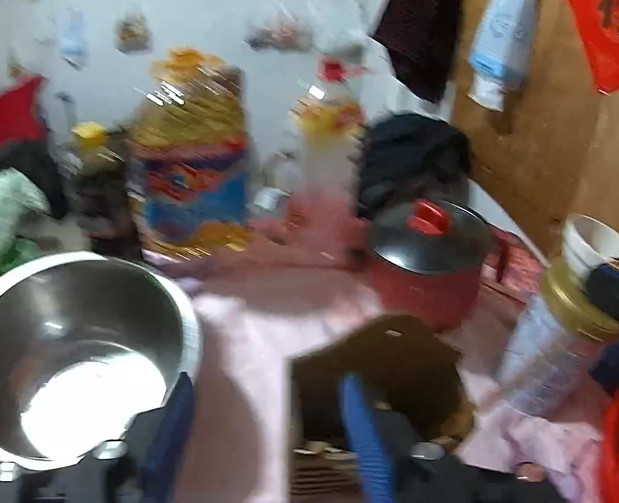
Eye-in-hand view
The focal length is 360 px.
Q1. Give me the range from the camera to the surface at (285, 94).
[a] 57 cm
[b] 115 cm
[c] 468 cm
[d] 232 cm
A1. [d] 232 cm

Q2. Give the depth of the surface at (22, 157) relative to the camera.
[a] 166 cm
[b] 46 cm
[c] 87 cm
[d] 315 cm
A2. [a] 166 cm

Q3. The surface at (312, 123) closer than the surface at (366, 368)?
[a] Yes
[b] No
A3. [b] No

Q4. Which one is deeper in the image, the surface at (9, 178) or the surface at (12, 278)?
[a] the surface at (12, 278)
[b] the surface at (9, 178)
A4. [b] the surface at (9, 178)

